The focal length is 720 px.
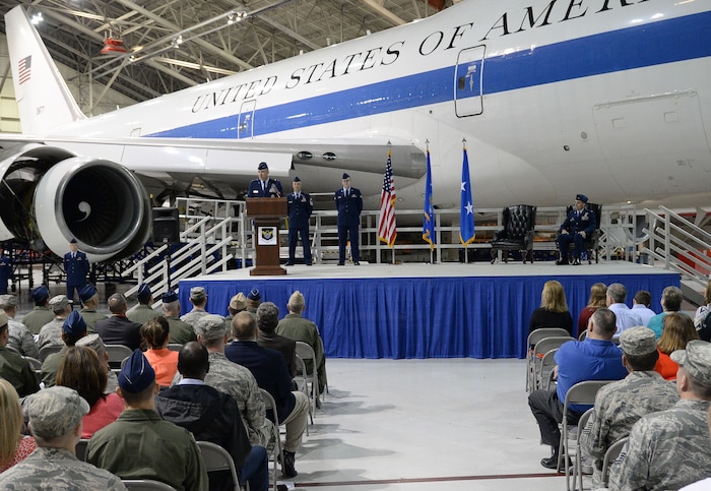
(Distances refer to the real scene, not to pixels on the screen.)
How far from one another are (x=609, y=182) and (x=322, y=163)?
4.14 m

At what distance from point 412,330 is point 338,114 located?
4.79 metres

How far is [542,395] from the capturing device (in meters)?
4.20

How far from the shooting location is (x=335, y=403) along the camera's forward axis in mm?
6047

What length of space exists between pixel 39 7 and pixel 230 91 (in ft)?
56.3

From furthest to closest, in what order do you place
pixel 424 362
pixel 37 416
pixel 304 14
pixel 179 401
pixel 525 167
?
pixel 304 14
pixel 525 167
pixel 424 362
pixel 179 401
pixel 37 416

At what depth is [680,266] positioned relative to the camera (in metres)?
10.7

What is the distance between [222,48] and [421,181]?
20.0 meters

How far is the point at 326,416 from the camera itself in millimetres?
5629

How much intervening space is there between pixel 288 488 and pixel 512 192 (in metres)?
7.00

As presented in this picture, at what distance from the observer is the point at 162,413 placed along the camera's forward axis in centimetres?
297

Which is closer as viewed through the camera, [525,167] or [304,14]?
[525,167]

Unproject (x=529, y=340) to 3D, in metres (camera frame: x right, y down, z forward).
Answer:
(1.43, 0.77, 5.91)

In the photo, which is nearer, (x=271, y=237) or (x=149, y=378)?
(x=149, y=378)

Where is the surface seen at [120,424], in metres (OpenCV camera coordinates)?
(-0.80, 0.61, 2.45)

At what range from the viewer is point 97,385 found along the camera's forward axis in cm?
299

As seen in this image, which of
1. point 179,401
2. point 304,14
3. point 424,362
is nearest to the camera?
point 179,401

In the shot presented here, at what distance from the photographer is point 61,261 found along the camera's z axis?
10180 millimetres

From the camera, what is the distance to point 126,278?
14586mm

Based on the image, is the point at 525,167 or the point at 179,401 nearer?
the point at 179,401

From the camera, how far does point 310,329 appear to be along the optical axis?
5.57 m

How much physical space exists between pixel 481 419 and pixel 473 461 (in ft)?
3.50

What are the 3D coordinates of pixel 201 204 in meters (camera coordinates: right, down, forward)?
(-3.29, -0.87, 15.45)
